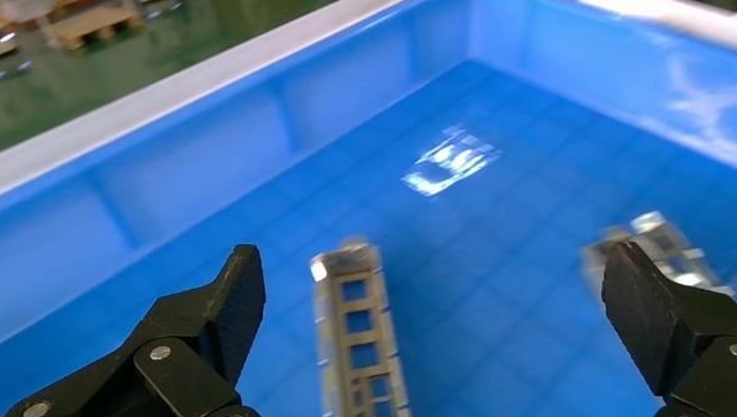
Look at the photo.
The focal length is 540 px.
<question>Camera-to-spot at (491, 262) range, in cm?</question>
<answer>30</answer>
<question>Camera distance of the spot at (643, 128), in cm?</question>
<answer>38</answer>
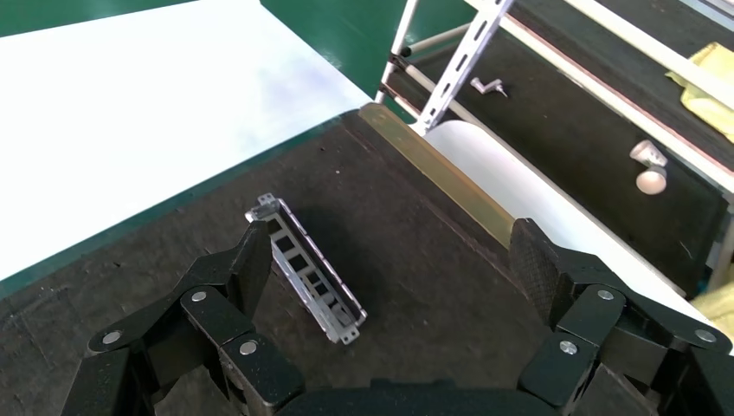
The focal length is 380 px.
<question>Camera-to-spot at (575, 370) range, in cm?</question>
<answer>8</answer>
<question>Camera distance of the spot at (95, 212), in cm?</question>
<answer>35</answer>
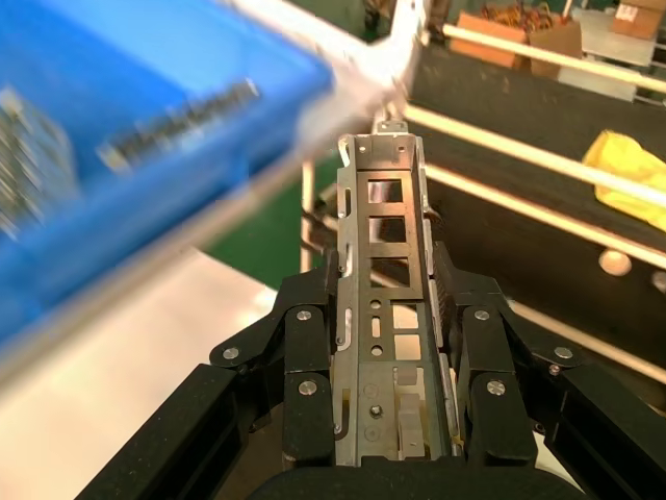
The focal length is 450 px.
<question>Camera-to-spot at (592, 320) range, in cm?</question>
<answer>111</answer>
<question>Camera distance of the spot at (551, 126), in cm?</question>
<answer>109</answer>
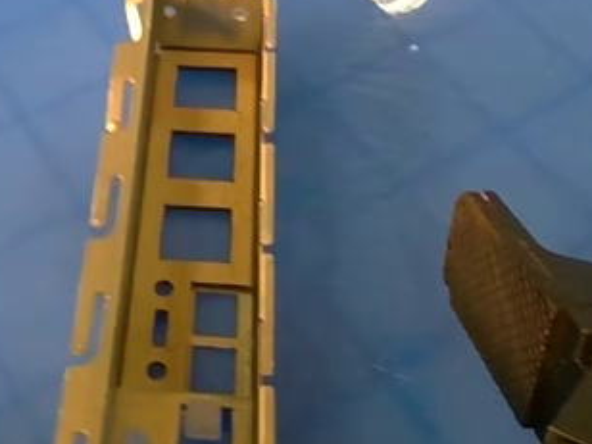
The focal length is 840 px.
<question>Camera-to-spot at (287, 133) range, in cm?</question>
<answer>20</answer>
<question>Camera distance of the spot at (166, 14), in cm?</question>
<answer>19</answer>
